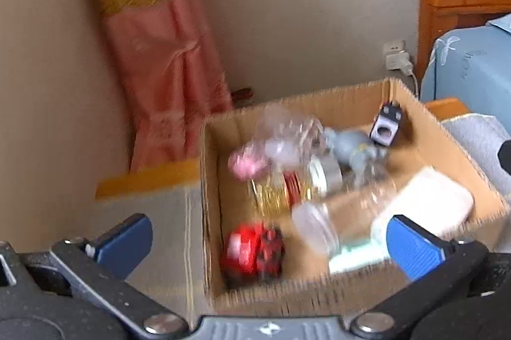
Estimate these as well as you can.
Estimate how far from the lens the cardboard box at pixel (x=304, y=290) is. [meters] 0.236 m.
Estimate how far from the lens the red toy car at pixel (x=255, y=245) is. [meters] 0.302 m.
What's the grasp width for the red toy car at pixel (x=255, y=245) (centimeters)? That'd be about 5.2 cm.
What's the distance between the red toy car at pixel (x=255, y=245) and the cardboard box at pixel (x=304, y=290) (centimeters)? I get 7.6 cm.
